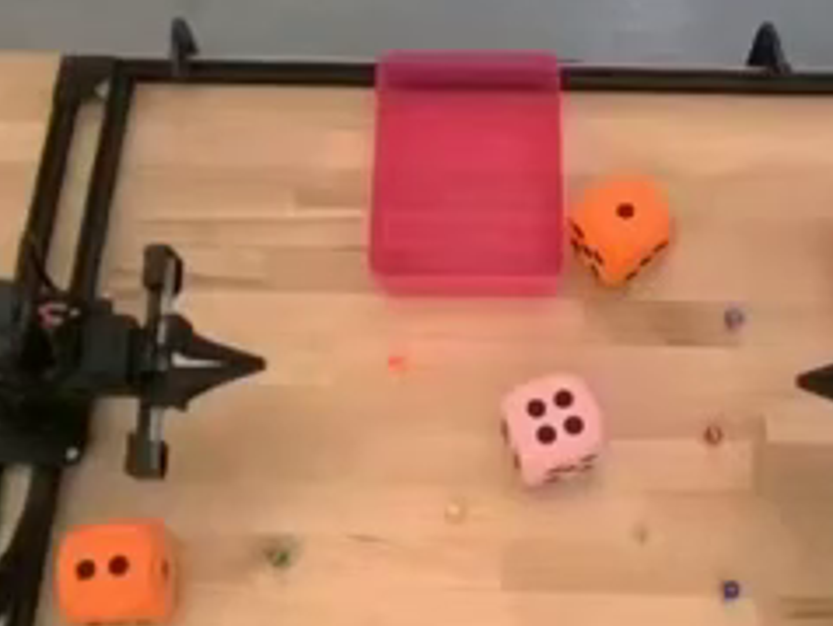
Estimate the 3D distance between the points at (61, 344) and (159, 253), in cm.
10.1
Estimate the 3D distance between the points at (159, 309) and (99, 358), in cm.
9.2
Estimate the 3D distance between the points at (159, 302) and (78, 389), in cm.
9.0
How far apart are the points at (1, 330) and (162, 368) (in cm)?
13.4
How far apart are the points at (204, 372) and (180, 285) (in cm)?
9.1
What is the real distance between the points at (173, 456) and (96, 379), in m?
0.121
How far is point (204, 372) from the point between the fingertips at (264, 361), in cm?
4.7
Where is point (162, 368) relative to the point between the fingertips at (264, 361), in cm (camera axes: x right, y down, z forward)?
-7.8, 0.5, -1.0
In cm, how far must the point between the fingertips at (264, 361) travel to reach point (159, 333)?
8.6
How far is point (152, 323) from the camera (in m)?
0.874
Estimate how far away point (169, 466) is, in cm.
89.2
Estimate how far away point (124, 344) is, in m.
0.809
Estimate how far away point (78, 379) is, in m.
0.848
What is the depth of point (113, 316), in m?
0.811
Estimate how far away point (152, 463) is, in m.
0.838
